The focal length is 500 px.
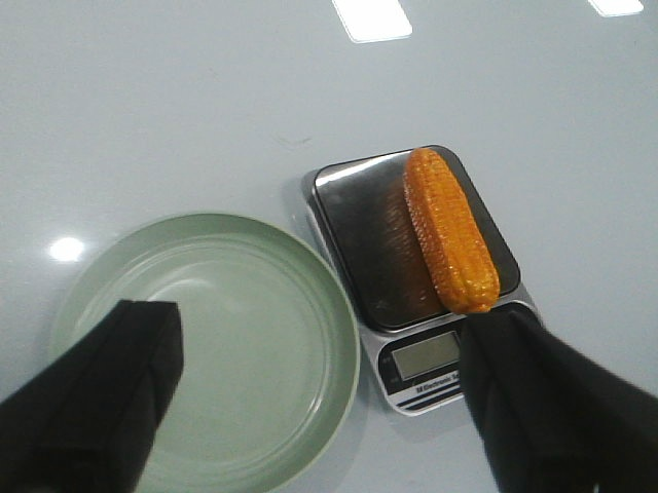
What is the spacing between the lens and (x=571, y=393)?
8.0cm

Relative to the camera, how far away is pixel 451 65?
22.09 inches

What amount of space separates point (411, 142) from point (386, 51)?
4.76 inches

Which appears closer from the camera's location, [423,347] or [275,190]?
[423,347]

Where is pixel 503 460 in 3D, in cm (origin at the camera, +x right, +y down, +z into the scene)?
(2.9, 4.0, 8.5)

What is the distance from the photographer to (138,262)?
0.361 m

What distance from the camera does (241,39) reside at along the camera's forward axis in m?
0.511

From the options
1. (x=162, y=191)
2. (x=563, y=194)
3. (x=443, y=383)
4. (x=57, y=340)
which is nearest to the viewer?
(x=57, y=340)

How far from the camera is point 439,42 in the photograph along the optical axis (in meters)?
0.574

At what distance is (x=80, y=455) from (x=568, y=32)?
71.1 centimetres

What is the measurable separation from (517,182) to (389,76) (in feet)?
0.559

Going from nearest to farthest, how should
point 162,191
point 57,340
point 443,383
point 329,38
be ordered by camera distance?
point 57,340
point 443,383
point 162,191
point 329,38

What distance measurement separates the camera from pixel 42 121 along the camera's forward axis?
41.8 cm

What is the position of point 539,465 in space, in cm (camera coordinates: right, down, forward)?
(3.0, 3.5, 7.3)

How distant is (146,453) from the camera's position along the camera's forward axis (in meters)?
0.089

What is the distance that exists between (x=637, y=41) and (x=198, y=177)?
0.598m

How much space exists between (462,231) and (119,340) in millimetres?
299

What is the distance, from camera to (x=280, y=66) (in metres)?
0.505

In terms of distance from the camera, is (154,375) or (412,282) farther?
(412,282)

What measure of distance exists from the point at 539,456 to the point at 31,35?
0.527m

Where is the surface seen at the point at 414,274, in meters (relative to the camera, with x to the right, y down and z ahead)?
(0.064, 0.038, 0.379)

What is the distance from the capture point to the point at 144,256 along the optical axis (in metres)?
0.363

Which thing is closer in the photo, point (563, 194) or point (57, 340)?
point (57, 340)
